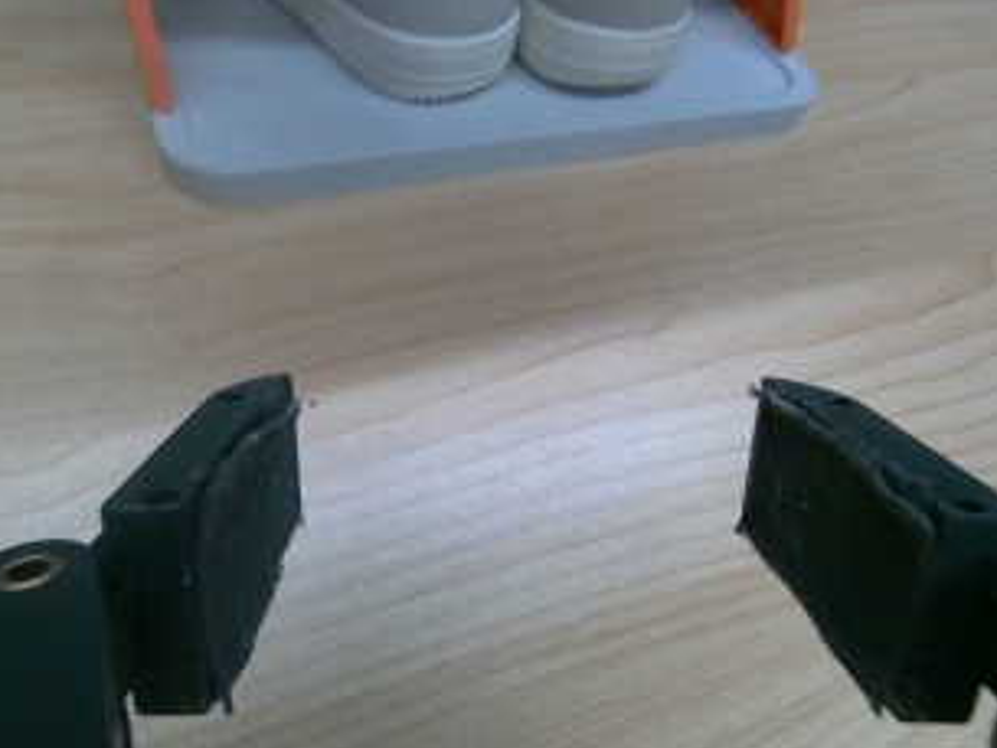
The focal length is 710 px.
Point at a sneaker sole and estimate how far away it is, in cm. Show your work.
Position in the image: (586, 57)
Edge pixels: (521, 38), (674, 54)
Size in the image = sqrt((674 - 521)**2 + (54 - 38)**2) = 154 px
Real size ~ 5.2 cm
Depth = focal length * real size / size in the image = 710 * 5.2 / 154 = 24.0 cm
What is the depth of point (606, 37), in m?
0.23
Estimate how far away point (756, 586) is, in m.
0.17
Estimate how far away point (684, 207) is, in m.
0.24
